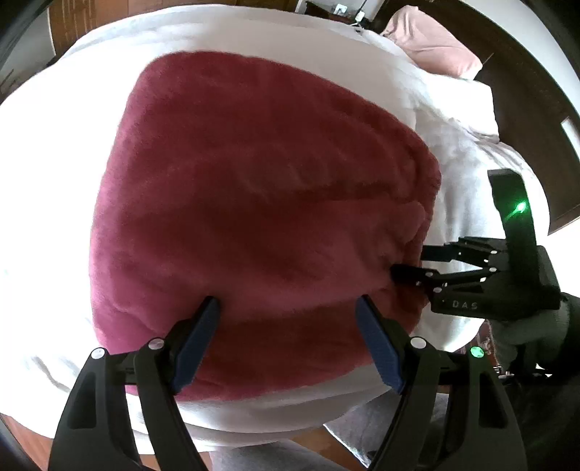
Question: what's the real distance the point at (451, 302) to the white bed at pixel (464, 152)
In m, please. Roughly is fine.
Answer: 0.40m

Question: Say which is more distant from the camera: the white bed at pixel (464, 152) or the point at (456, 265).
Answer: the white bed at pixel (464, 152)

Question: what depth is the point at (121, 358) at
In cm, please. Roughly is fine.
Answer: 6cm

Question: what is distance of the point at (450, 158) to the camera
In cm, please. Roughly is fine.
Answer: 34cm

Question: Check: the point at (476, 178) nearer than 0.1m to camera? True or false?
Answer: false

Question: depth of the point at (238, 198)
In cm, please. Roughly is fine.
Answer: 12cm

